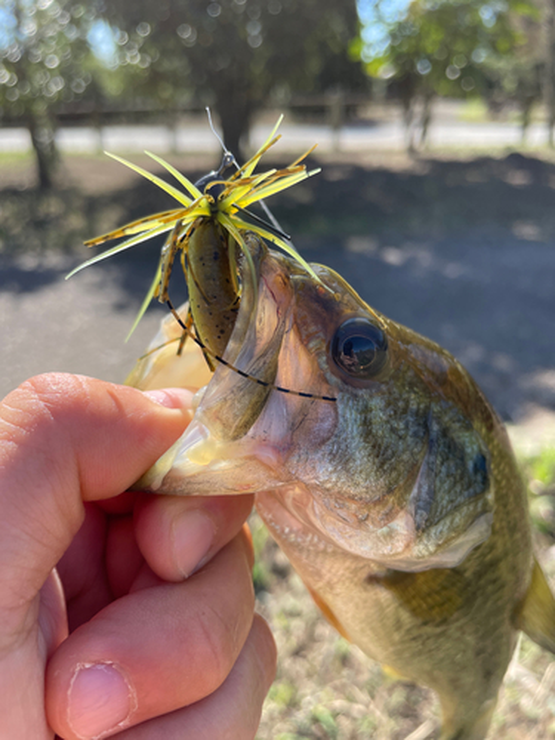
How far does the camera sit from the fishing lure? It's about 7.3 in away.
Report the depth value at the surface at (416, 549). Maybe 8.4 in.
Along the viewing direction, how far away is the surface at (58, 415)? About 7.9 in.
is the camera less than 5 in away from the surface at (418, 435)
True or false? false
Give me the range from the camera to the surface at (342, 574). About 9.4 in from the camera.
